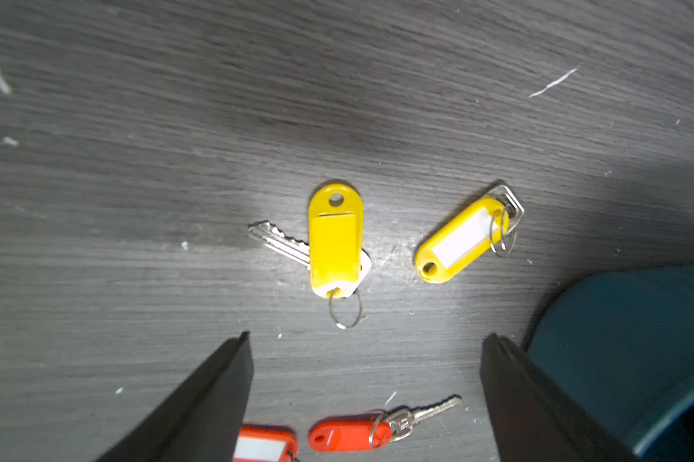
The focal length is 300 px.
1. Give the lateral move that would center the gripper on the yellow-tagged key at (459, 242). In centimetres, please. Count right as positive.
4.6
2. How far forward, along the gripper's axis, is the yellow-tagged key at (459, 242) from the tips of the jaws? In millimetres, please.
51
